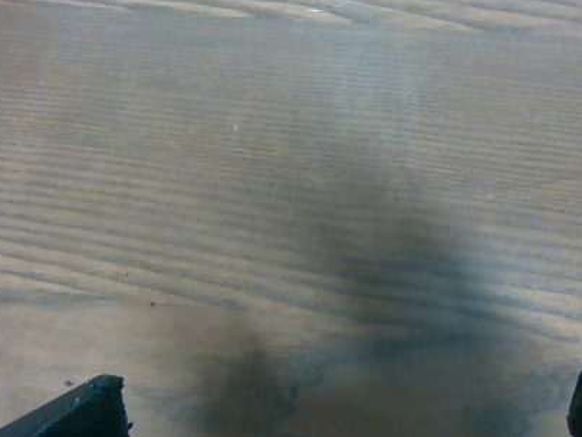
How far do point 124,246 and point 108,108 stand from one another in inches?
3.36

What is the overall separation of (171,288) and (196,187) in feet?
0.166

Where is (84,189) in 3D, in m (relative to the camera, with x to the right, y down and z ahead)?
(-0.097, -0.014, 0.232)

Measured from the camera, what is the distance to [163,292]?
201 mm

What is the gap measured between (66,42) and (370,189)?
0.202 m

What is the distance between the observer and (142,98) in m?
0.259

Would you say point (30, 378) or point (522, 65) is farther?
point (522, 65)

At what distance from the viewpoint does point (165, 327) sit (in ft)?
0.633

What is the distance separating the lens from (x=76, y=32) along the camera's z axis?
29.2 centimetres

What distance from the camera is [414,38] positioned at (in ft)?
0.865

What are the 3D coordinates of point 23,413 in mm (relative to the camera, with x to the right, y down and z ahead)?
(-100, 73, 182)

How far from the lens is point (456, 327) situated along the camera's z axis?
7.05 inches

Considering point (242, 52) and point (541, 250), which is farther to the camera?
point (242, 52)

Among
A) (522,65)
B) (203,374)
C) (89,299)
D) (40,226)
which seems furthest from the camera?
(522,65)

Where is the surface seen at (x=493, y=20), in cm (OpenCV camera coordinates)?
(11.9, -11.6, 26.5)

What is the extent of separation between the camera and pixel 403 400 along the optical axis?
168mm

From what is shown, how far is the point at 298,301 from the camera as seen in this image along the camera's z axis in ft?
0.629

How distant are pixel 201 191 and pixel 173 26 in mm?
122

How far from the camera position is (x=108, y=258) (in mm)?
212

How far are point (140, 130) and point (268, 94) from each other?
6.8cm

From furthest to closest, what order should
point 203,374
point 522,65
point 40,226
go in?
point 522,65 > point 40,226 > point 203,374

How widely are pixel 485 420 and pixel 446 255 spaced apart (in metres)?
0.067

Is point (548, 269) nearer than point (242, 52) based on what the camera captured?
Yes
